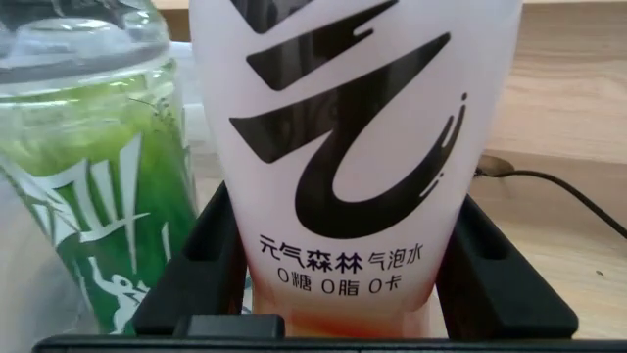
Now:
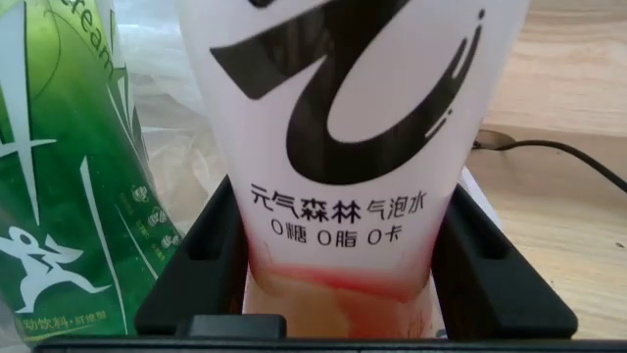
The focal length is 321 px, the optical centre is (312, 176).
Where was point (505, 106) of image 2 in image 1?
[504, 133]
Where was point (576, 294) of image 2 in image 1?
hidden
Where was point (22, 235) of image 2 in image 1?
[121, 280]
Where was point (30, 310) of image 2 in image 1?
[119, 332]
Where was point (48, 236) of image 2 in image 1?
[140, 281]
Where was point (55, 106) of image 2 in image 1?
[151, 191]
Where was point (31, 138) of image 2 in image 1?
[135, 214]
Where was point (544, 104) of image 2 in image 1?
[541, 132]
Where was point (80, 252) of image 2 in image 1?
hidden
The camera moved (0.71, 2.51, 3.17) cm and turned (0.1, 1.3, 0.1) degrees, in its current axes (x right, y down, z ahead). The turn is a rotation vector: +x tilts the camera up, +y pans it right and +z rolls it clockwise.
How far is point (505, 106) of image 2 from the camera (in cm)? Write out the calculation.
In image 1: (504, 133)
Lens distortion: small
Without the rotation = (504, 133) rotated by (-0.1, -1.3, -0.1) degrees = (494, 134)
Shift in y = 134 - 106 = 28 px
Pixels from centre = 134 - 176 = -42 px
Depth = (focal length * move down - pixels from centre * move ahead) / shift = (321 * 2.51 - (-42) * 3.17) / 28 = (805.71 - (-133.14)) / 28 = 938.85 / 28 = 33.5 cm
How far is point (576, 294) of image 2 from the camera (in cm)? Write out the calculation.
In image 1: hidden, so can't triangulate
Depth by eye: about 16.8 cm
